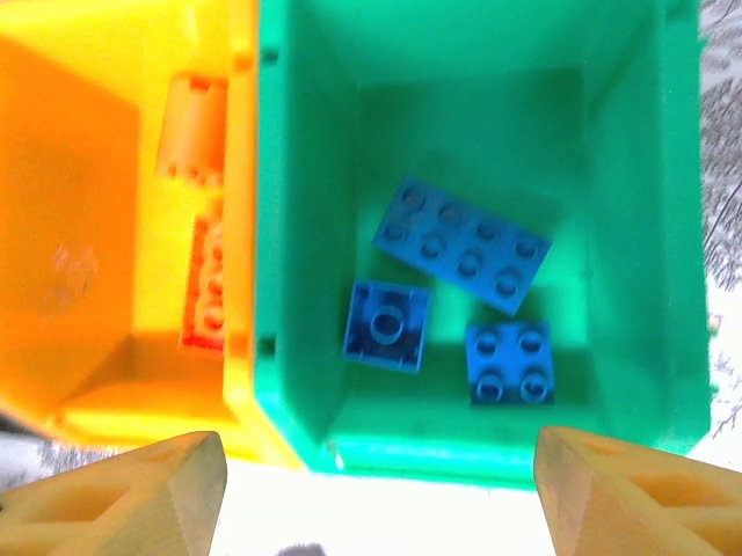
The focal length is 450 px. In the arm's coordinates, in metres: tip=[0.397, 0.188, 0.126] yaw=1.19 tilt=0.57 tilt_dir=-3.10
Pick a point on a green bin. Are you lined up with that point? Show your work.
Green bin: pixel (464, 445)
Spot straight below the gripper: (440, 375)
Error right in the image ≈ 0.012 m
Error up in the image ≈ -0.018 m
Image right, in the arm's axes = (cos(yaw), sin(yaw)) = (cos(1.19), sin(1.19)) = (0.372, 0.928)
Image up, in the arm's axes = (-sin(yaw), cos(yaw)) = (-0.928, 0.372)
Move = error right · image right + error up · image up = 0.012 · (0.372, 0.928) + (-0.018) · (-0.928, 0.372) = (0.021, 0.004) m
New position = tip + move = (0.397, 0.188) + (0.021, 0.004) = (0.418, 0.192) m
Distance to move = √(0.021² + 0.004²) = 0.021 m
Lined up (within 0.02 m)? 0.021 ≥ 0.02, so no
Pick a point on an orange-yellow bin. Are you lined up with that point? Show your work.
Orange-yellow bin: pixel (70, 174)
Spot straight below the gripper: (440, 375)
Error right in the image ≈ -0.155 m
Error up in the image ≈ 0.092 m
Image right, in the arm's axes = (cos(yaw), sin(yaw)) = (cos(1.19), sin(1.19)) = (0.372, 0.928)
Image up, in the arm's axes = (-sin(yaw), cos(yaw)) = (-0.928, 0.372)
Move = error right · image right + error up · image up = -0.155 · (0.372, 0.928) + 0.092 · (-0.928, 0.372) = (-0.143, -0.110) m
New position = tip + move = (0.397, 0.188) + (-0.143, -0.110) = (0.254, 0.078) m
Distance to move = √((-0.143)² + (-0.110)²) = 0.180 m
Lined up (within 0.02 m)? 0.180 ≥ 0.02, so no
